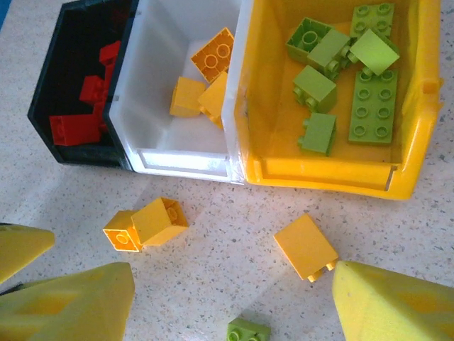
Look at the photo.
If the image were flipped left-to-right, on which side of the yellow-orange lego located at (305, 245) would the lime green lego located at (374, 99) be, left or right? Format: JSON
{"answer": "left"}

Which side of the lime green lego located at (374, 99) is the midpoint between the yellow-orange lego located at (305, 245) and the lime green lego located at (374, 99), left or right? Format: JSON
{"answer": "left"}

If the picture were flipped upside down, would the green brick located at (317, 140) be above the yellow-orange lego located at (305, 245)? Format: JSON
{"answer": "no"}

